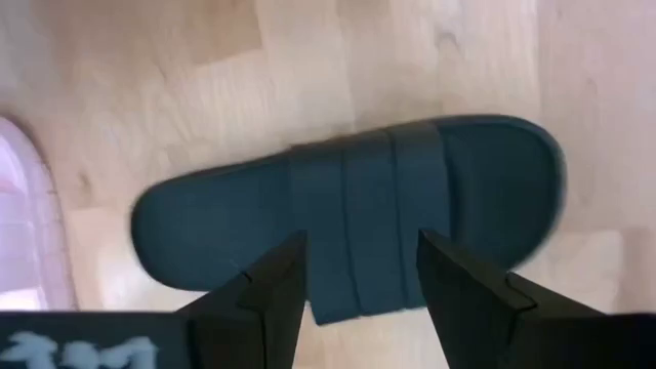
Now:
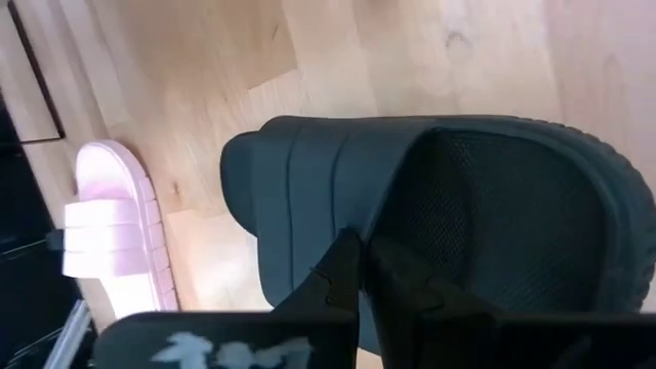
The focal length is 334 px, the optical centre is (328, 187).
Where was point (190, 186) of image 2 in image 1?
[106, 178]
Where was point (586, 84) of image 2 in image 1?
[568, 103]
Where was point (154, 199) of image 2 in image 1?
[51, 191]
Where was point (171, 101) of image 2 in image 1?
[86, 70]
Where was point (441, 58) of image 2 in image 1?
[428, 58]
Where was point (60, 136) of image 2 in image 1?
out of view
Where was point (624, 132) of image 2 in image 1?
[596, 153]
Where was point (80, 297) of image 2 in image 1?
out of view
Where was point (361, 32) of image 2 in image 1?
[342, 16]
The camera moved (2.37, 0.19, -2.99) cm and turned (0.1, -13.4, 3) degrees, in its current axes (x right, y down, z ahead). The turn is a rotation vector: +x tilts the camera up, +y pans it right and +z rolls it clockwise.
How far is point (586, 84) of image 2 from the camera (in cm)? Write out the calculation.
In image 1: (568, 103)
Lens distortion: small
Corrected for the turn = (568, 103) rotated by (-0.1, 13.4, -3) degrees = (707, 66)
Parallax in x = 707 - 586 = 121 px
Pixels from centre = 707 - 328 = 379 px
Depth = (focal length · move right - pixels from centre · move ahead) / parallax = (334 · 2.37 - 379 · (-2.99)) / 121 = (791.58 - (-1133.21)) / 121 = 1924.79 / 121 = 15.9 cm
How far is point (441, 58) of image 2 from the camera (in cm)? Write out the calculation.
In image 1: (428, 58)
Lens distortion: small
Corrected for the turn = (428, 58) rotated by (-0.1, 13.4, -3) degrees = (513, 38)
Parallax in x = 513 - 441 = 72 px
Pixels from centre = 513 - 328 = 185 px
Depth = (focal length · move right - pixels from centre · move ahead) / parallax = (334 · 2.37 - 185 · (-2.99)) / 72 = (791.58 - (-553.15)) / 72 = 1344.73 / 72 = 18.7 cm
